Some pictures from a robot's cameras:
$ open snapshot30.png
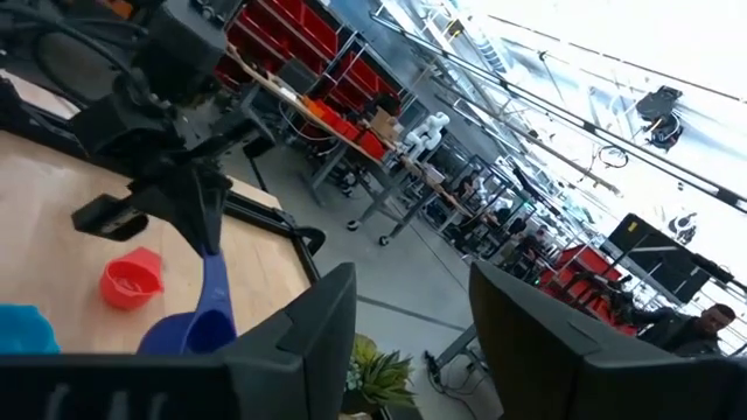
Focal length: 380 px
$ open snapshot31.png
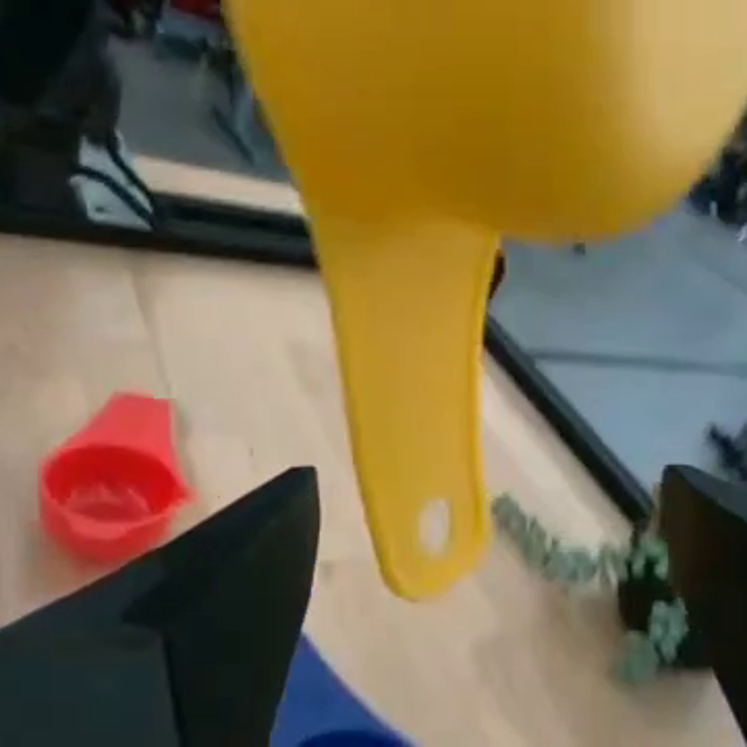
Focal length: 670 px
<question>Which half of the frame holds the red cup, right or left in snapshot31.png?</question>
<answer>left</answer>
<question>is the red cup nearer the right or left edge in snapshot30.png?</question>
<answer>left</answer>
